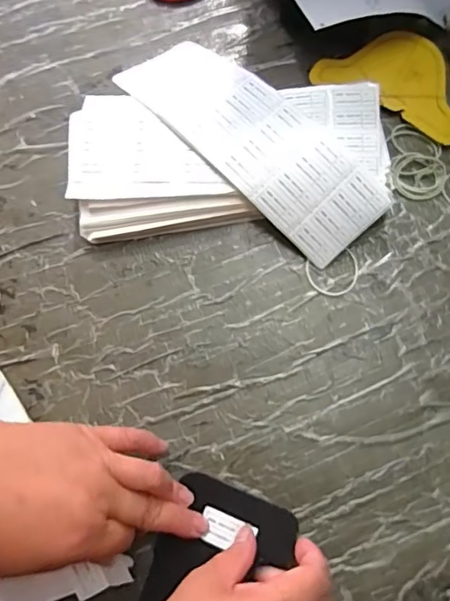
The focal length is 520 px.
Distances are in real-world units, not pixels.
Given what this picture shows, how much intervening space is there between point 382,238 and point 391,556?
244mm

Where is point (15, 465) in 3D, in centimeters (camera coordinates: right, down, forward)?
(-11.5, 9.1, 32.2)

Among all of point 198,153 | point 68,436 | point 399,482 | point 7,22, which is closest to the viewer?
point 68,436

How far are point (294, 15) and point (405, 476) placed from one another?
42.6 centimetres

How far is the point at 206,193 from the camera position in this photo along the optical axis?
1.419 ft

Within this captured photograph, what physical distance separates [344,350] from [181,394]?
13.3 cm

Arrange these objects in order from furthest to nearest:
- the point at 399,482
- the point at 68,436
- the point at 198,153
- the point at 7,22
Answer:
the point at 7,22 → the point at 198,153 → the point at 399,482 → the point at 68,436

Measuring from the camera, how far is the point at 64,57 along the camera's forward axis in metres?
0.499

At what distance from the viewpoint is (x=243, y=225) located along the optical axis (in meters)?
0.451

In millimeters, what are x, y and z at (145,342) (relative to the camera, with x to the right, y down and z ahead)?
(-61, 31, 433)

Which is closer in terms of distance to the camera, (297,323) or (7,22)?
(297,323)

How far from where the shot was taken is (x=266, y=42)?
48.5 cm

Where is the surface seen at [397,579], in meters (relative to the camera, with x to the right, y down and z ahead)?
(0.124, 0.197, 0.375)

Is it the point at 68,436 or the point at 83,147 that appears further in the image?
the point at 83,147

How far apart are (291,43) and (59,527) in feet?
1.435

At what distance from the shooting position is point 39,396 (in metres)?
0.427

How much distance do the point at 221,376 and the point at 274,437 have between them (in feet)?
0.203

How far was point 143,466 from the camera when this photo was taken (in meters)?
0.358

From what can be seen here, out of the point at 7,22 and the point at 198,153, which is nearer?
the point at 198,153

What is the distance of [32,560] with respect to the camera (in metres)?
0.320

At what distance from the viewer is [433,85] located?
1.458ft

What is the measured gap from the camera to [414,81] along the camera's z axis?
44.6cm

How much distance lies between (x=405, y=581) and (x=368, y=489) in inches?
2.54
